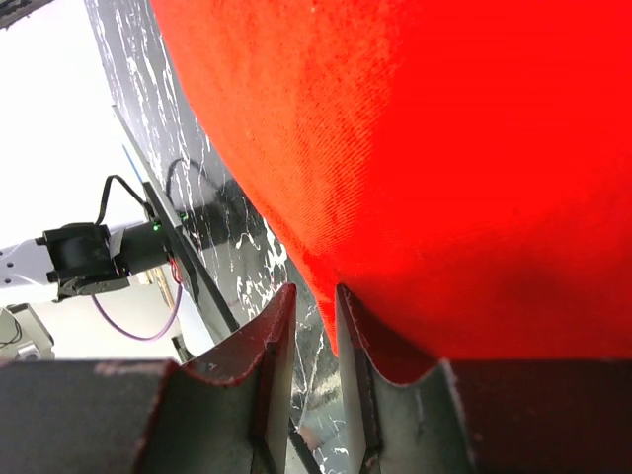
Give me the difference in range between the spot at (14, 109) and the spot at (233, 124), the first being farther.
Answer:
About 44.7 centimeters
Is the spot at (280, 164) nearer to the point the photo was taken from than the spot at (576, 79)? Yes or no?
Answer:
No
Find out if the spot at (354, 139) is farther than 4 centimeters from the camera
Yes or no?
Answer:
Yes
Estimate how far the spot at (14, 109) lies from the spot at (567, 342) in the physical scene.
Answer:
About 77.2 centimeters
